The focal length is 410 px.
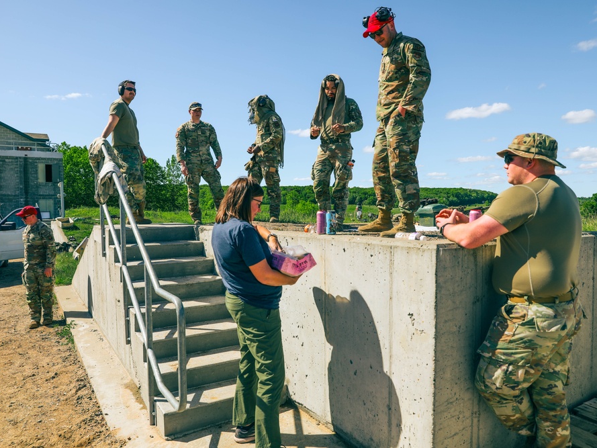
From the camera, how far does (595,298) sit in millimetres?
3966

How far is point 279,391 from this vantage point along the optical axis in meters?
3.05

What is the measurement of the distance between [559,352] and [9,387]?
5574mm

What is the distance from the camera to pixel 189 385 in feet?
12.7

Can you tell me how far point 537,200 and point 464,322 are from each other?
2.96 ft

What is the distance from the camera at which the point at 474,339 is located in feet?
9.17

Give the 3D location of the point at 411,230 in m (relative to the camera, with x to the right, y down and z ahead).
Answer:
(1.16, 0.07, 4.14)

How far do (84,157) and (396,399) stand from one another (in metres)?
69.2

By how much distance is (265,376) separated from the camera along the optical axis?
302 centimetres

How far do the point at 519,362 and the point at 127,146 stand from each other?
19.6ft

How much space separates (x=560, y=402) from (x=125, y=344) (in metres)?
4.26

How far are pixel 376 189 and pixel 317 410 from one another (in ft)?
8.04

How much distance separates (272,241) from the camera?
341 centimetres

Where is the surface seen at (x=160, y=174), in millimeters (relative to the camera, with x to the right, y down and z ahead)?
(-18282, -6603, 53860)

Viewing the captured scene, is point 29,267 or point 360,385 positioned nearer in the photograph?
point 360,385

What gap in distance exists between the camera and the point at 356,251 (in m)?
3.21

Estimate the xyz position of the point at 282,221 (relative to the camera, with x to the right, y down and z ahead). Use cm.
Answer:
(-30, -5, 761)

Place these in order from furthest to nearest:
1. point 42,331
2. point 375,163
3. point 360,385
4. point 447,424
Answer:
point 42,331 > point 375,163 > point 360,385 > point 447,424

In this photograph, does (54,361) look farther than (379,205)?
Yes

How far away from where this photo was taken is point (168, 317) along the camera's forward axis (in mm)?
4504

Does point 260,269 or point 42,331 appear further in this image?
point 42,331

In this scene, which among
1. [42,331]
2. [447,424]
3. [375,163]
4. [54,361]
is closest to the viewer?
[447,424]

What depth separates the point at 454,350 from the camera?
8.77 feet
